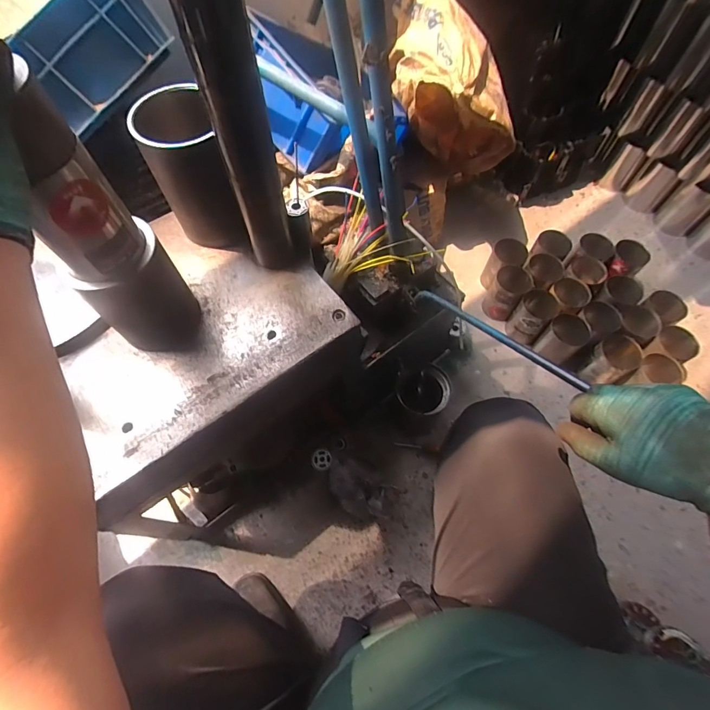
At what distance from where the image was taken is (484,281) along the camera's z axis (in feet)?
3.71

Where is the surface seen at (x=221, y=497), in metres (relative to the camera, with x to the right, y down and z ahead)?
(-0.296, 0.315, 0.876)

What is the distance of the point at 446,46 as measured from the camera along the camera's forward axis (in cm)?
86.3

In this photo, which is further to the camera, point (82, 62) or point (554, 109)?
point (554, 109)

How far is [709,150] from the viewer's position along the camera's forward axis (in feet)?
3.78

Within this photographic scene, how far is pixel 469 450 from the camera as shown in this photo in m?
0.48

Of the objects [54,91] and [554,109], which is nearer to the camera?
[54,91]

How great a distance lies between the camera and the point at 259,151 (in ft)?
1.58

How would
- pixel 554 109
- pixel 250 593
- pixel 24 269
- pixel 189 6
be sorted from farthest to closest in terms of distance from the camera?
pixel 554 109
pixel 250 593
pixel 189 6
pixel 24 269

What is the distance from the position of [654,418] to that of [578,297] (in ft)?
2.64

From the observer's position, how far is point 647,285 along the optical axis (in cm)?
121.8

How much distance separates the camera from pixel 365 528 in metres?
0.87

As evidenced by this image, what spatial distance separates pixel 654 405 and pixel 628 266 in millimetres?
893

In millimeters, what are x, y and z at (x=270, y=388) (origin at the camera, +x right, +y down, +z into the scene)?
(-184, 72, 858)

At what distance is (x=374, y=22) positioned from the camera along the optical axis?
1.380 feet

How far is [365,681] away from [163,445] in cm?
34.7

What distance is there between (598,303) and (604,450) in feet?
2.65

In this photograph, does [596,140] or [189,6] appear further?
[596,140]

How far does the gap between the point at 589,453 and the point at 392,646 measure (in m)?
0.26

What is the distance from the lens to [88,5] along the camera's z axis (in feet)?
1.72

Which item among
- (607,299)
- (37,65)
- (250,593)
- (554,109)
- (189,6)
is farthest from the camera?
(554,109)

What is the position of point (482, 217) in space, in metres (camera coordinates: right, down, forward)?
(0.422, -0.456, 1.309)

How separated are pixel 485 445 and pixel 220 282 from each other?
45.7cm
